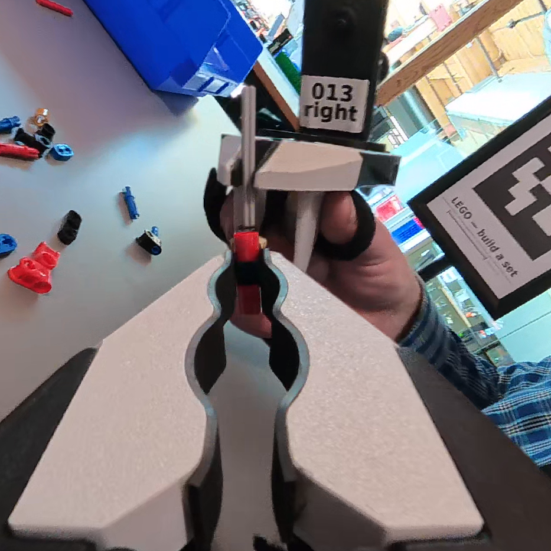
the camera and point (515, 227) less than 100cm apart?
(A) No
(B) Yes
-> (B) Yes
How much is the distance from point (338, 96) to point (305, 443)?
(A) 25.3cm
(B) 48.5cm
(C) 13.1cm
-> (A) 25.3cm
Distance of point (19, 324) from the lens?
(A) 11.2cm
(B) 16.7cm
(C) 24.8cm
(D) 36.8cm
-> (B) 16.7cm
